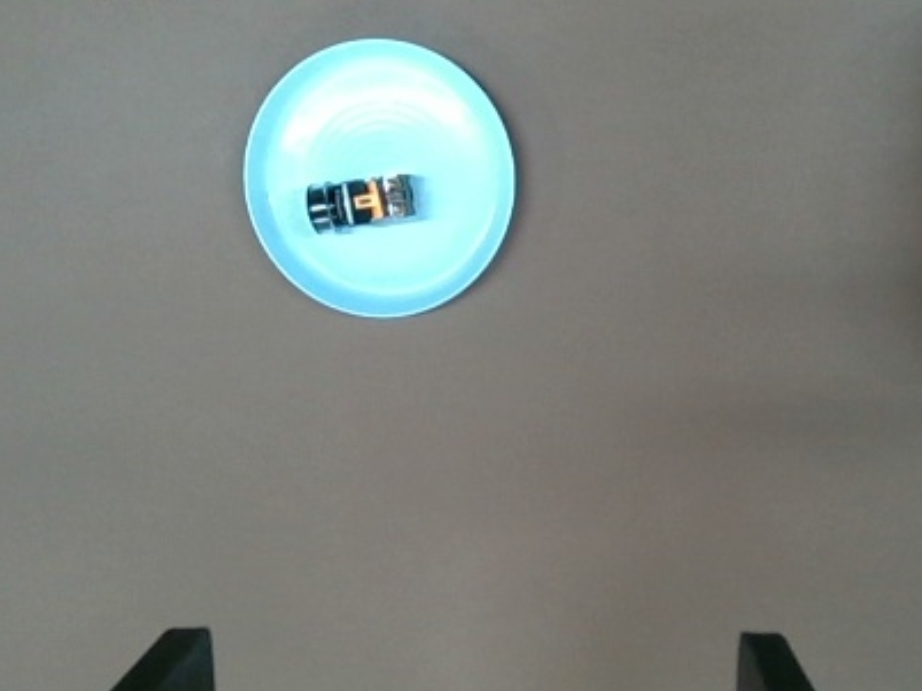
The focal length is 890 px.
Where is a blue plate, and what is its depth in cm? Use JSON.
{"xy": [370, 106], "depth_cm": 60.5}
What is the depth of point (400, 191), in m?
0.590
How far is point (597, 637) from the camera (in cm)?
67.4
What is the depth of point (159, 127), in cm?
61.9
